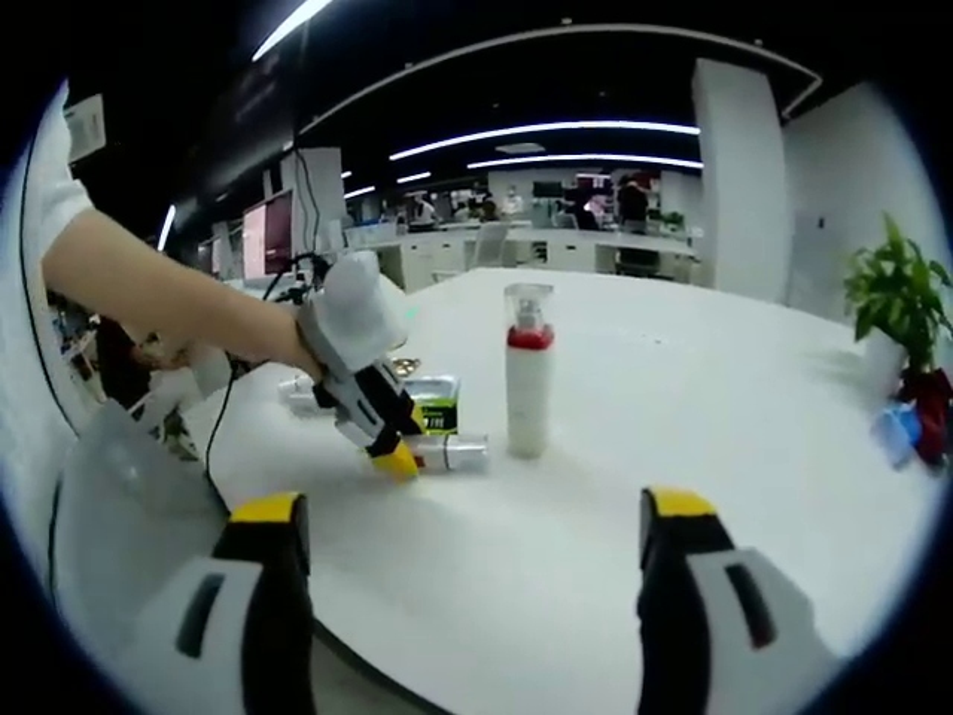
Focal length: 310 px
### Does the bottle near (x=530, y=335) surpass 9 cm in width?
No

